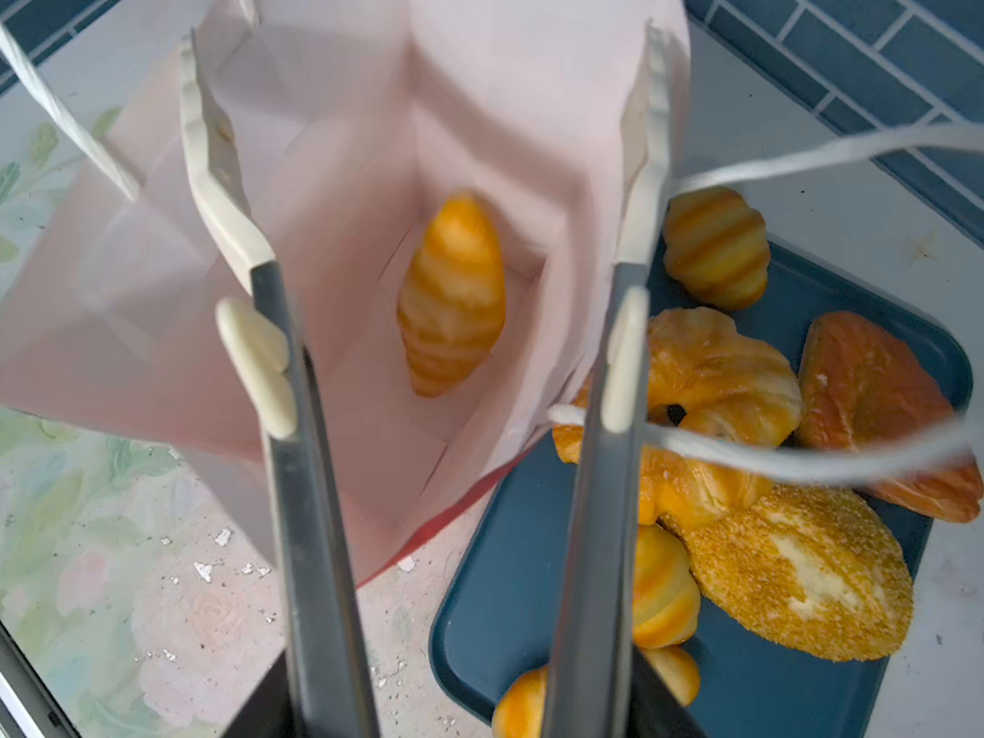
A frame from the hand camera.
[request] If the image were rotated 90 degrees clockwise, would the croissant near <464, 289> be above or below the reddish-brown pastry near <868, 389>?
[1] below [2] above
[reply] 2
[request] Suppose the planner flips the frame vertically. Which side, right or left, holds the reddish-brown pastry?
[1] right [2] left
[reply] 1
[request] To blur out the part of the dark teal tray near <783, 708> for privacy, which half of the image should I blur, left or right?
[1] left [2] right
[reply] 2
